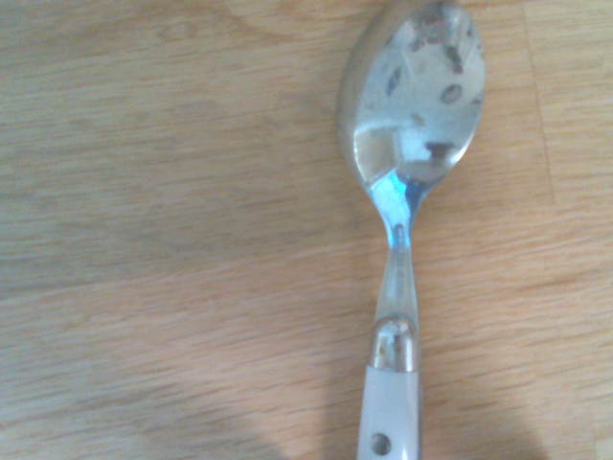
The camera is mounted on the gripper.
point 312,212 distance from viewpoint	15 centimeters
point 401,181 z distance from camera	13 centimeters
point 544,337 distance from viewpoint	15 centimeters
measured depth of point 201,344	14 centimeters
point 304,254 z-depth	15 centimeters
point 293,149 depth	15 centimeters
point 300,334 distance from viewpoint	15 centimeters
point 544,337 / point 201,344 distance	9 centimeters
